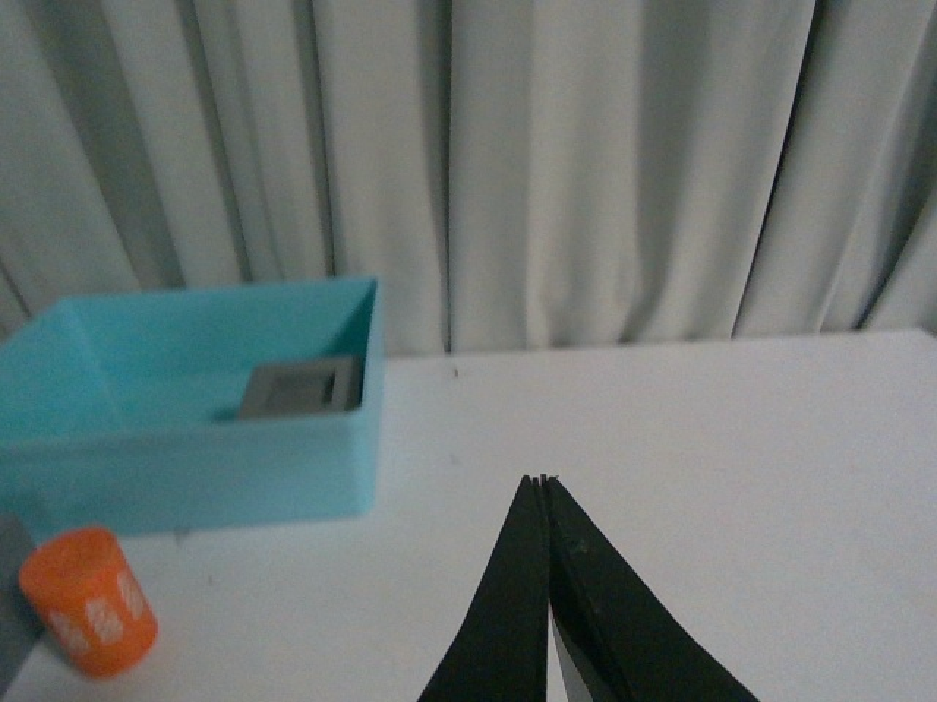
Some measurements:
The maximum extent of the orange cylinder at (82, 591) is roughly 0.093 meters.
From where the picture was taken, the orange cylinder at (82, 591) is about 0.316 meters away.
